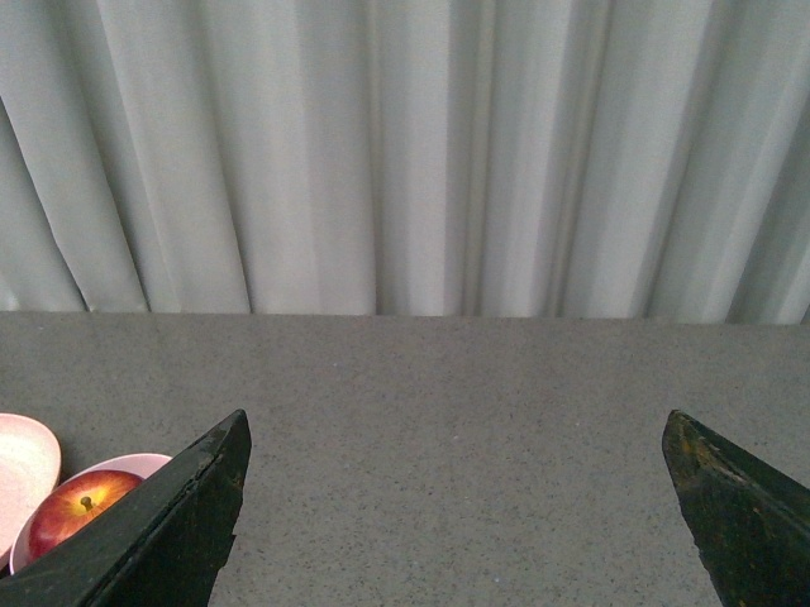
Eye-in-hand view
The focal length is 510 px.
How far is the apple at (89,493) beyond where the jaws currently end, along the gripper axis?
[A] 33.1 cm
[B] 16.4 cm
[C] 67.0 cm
B
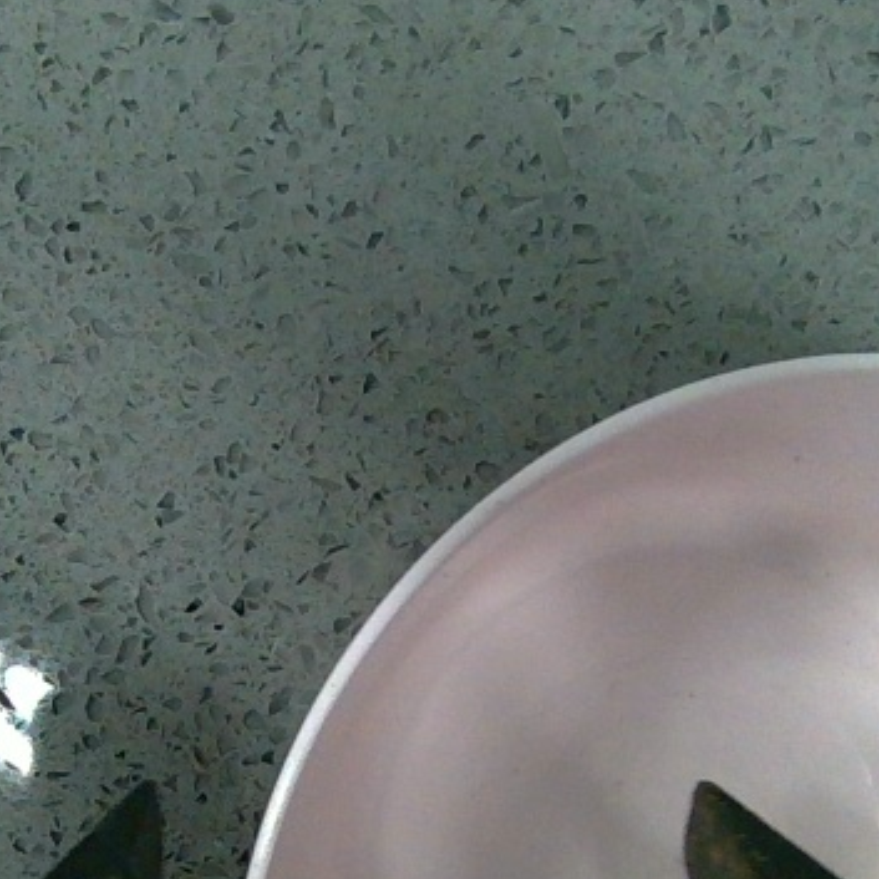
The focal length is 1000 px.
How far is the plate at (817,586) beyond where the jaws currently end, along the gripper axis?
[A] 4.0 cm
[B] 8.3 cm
A
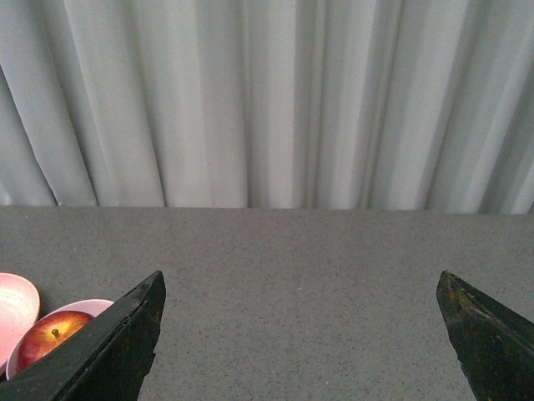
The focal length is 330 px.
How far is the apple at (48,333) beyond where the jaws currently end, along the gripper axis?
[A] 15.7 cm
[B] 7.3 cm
A
